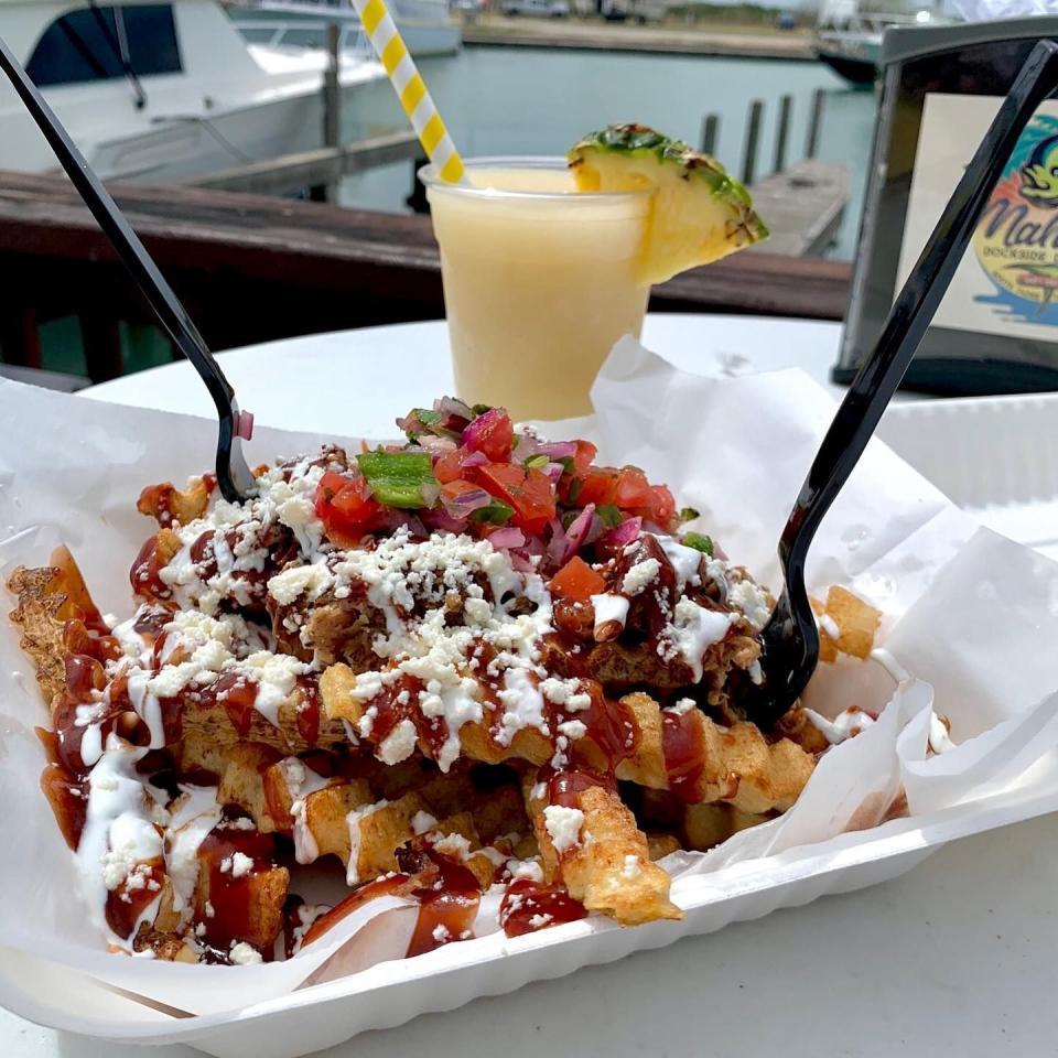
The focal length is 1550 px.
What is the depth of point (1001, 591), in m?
0.464
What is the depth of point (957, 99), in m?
0.635
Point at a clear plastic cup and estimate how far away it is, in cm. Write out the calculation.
Location: (536, 281)
Edge pixels: (522, 158), (549, 418)
Size in pixels = sqrt((549 - 522)**2 + (418 - 158)**2) = 261 px
Physical size ~ 10.6 cm
Depth = focal length * physical size / size in pixels = 1550 * 10.6 / 261 = 63.0 cm
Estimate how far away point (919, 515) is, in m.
0.502
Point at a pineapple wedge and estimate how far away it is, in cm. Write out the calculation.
Location: (679, 197)
Edge pixels: (586, 136), (741, 248)
Size in pixels = sqrt((741 - 586)**2 + (248 - 136)**2) = 191 px
Physical size ~ 7.4 cm
Depth = focal length * physical size / size in pixels = 1550 * 7.4 / 191 = 60.1 cm
